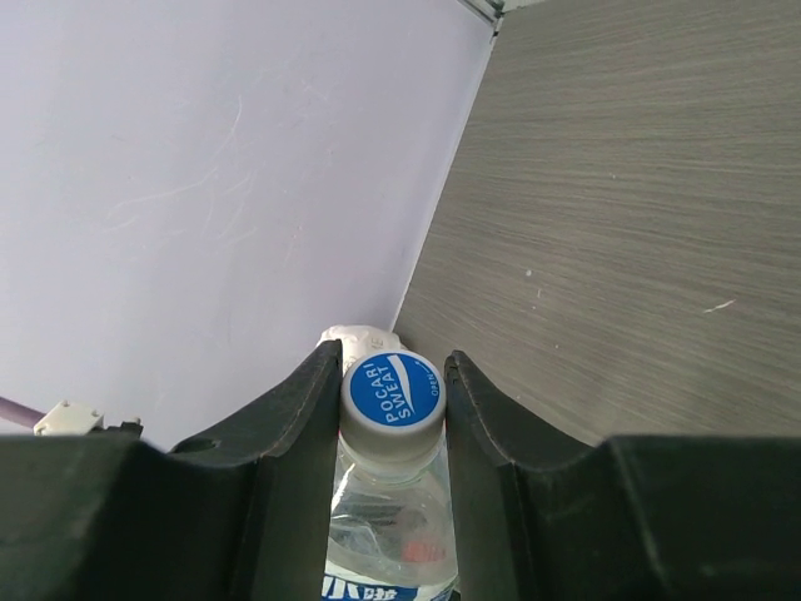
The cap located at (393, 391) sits 13.1 centimeters from the camera.
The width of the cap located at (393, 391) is 2.6 centimeters.
